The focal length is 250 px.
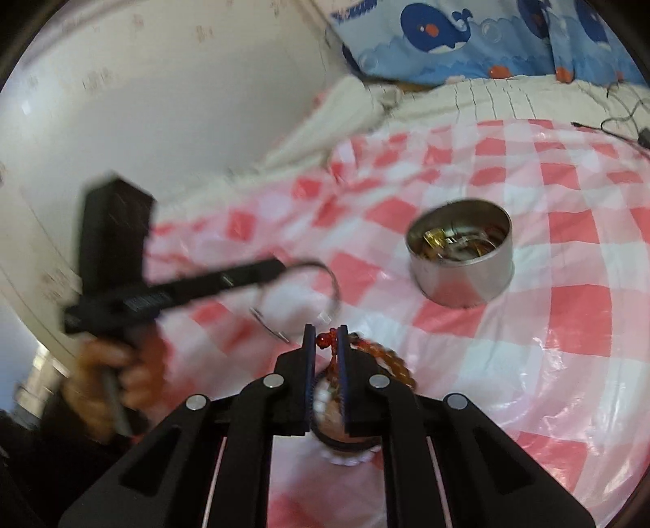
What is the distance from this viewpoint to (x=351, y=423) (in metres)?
0.065

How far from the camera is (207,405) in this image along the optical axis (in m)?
0.064

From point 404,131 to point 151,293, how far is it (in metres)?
0.595

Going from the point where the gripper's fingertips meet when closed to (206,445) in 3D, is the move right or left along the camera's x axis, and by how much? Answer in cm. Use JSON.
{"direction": "left", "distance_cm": 3.6}

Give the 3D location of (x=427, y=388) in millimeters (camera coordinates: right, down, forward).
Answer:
(69, 79, 147)

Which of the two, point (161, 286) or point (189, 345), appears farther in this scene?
point (189, 345)

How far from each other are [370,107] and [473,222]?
653 millimetres

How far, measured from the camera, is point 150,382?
0.150 meters

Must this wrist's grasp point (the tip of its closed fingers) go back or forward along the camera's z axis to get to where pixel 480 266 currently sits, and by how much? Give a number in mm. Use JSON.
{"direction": "forward", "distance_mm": 27}

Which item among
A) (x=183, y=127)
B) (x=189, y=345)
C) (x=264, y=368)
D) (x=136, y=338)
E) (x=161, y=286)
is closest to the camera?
(x=161, y=286)

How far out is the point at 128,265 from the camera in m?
0.148

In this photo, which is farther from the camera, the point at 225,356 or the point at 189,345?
the point at 189,345

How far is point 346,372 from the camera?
0.281ft

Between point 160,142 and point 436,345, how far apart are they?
1.006 metres

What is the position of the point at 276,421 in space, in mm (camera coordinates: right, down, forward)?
(-15, 44, 64)

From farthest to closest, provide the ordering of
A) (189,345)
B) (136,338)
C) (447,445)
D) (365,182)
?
(365,182) → (189,345) → (136,338) → (447,445)

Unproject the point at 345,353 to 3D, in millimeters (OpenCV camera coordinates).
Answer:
(8, 33, 97)

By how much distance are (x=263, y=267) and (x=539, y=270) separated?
0.730ft

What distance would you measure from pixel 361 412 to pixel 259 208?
46.5 centimetres

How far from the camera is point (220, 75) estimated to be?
747 millimetres

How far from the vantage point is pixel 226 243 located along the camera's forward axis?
457 mm

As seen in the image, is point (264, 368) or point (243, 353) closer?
point (264, 368)

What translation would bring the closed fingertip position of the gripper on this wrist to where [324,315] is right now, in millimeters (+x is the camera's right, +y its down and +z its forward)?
(-3, 4, 108)

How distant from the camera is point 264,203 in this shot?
480 millimetres

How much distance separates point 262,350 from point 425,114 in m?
0.753

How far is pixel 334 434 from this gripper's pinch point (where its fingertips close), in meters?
0.079

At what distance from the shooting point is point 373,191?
38.6cm
